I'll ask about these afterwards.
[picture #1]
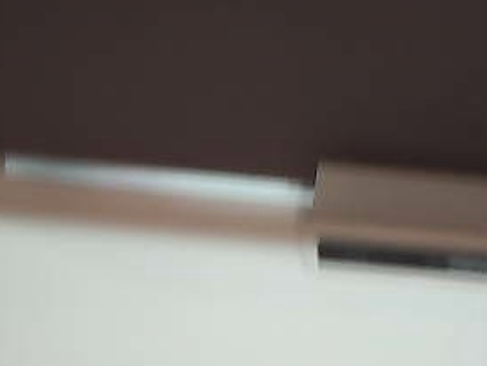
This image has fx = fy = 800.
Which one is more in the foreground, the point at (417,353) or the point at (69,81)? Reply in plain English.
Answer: The point at (417,353) is closer.
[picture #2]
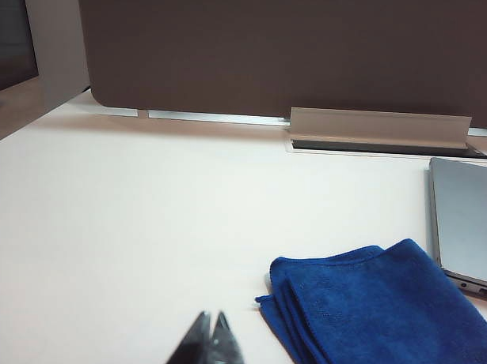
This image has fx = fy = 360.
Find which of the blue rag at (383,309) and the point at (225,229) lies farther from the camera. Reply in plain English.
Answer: Probably the point at (225,229).
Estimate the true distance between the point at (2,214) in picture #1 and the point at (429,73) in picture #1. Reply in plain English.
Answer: Roughly 40.6 centimeters.
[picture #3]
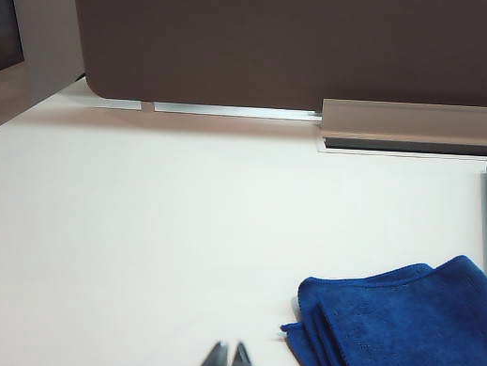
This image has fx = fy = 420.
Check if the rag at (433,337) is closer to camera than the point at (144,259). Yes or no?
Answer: yes
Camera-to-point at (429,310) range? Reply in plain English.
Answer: That's 31.9 centimeters.
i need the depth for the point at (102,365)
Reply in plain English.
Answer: It's roughly 29.1 centimeters from the lens.
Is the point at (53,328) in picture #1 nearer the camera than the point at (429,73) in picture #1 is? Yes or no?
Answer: yes
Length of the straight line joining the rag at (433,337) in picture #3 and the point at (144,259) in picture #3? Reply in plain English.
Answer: Looks like 24.9 centimeters.
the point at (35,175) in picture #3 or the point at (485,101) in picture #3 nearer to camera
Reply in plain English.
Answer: It's the point at (35,175) in picture #3.
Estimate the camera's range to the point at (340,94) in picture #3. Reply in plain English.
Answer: Looks like 74.8 centimeters.
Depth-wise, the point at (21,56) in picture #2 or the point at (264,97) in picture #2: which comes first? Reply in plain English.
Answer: The point at (264,97) in picture #2 is nearer.
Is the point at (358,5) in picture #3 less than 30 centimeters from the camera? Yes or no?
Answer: no
